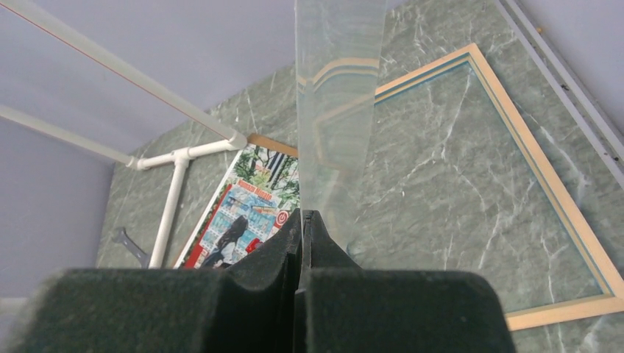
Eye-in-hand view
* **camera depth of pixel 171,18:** 0.65 m
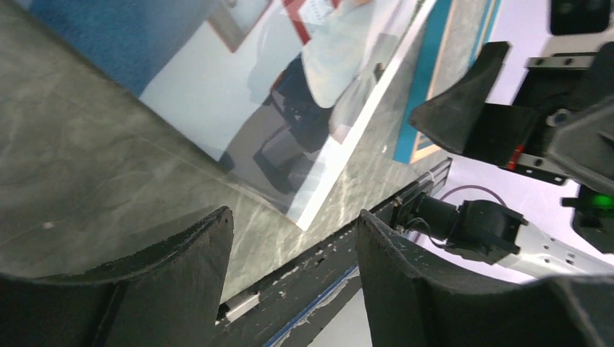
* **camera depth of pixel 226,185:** 0.16 m
